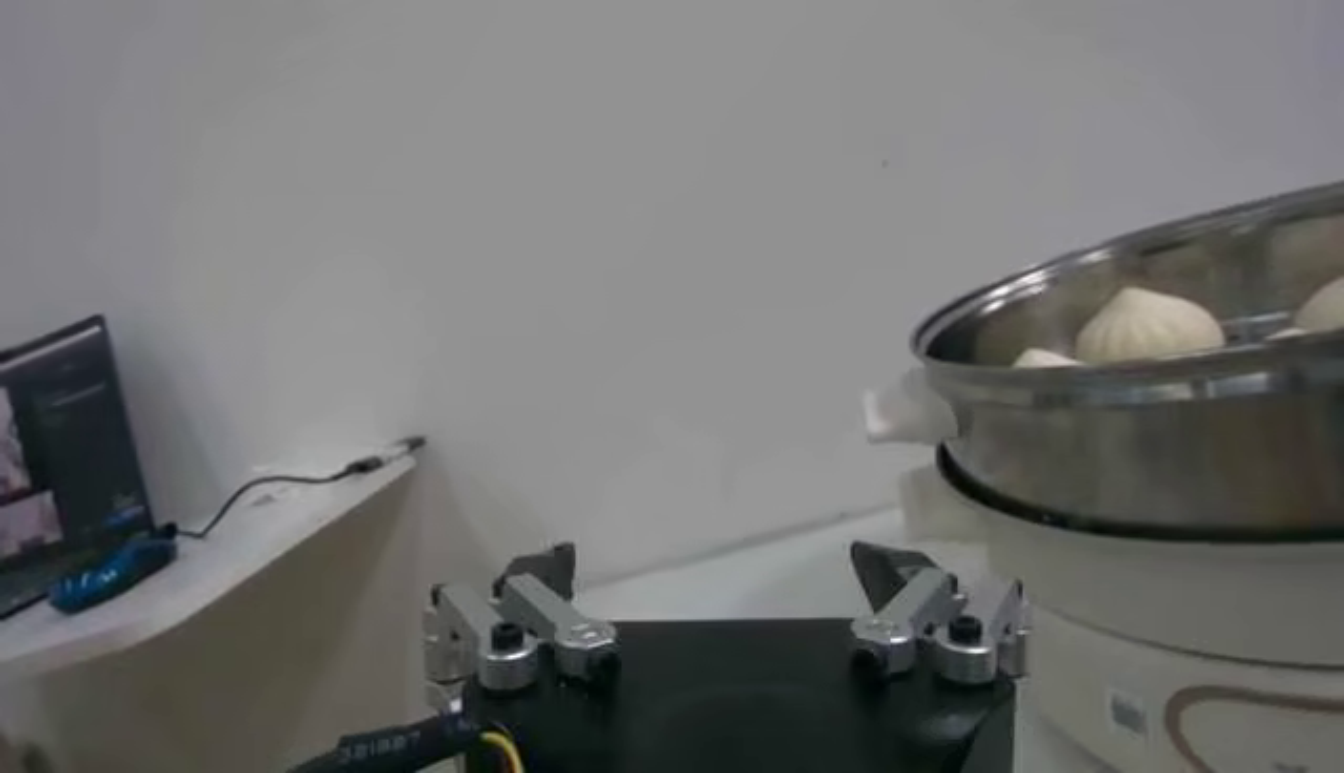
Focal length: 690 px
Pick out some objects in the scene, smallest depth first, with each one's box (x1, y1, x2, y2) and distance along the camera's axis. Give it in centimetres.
1. metal steamer pot: [865, 183, 1344, 540], 23.3 cm
2. white electric cooker: [863, 183, 1344, 773], 25.2 cm
3. white steamed bun: [1012, 349, 1079, 368], 36.3 cm
4. white steamed bun: [1075, 288, 1224, 363], 39.9 cm
5. blue computer mouse: [48, 534, 176, 613], 56.7 cm
6. black laptop: [0, 317, 153, 618], 78.4 cm

